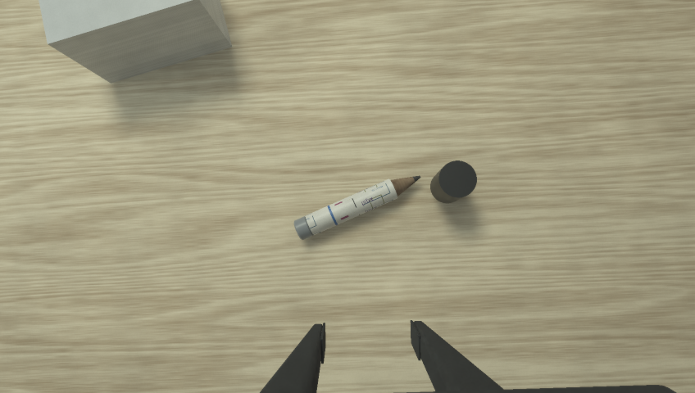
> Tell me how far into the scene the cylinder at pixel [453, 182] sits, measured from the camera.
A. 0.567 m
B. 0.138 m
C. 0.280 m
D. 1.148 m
C.
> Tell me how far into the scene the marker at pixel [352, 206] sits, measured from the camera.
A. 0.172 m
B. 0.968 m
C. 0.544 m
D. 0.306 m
D.
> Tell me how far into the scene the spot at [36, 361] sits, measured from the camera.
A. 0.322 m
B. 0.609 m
A.
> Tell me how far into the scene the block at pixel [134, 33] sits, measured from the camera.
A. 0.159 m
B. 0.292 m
B.
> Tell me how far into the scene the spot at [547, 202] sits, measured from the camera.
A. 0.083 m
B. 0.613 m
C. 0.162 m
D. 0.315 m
D.
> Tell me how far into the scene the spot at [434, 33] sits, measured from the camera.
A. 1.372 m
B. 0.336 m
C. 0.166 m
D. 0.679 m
B.
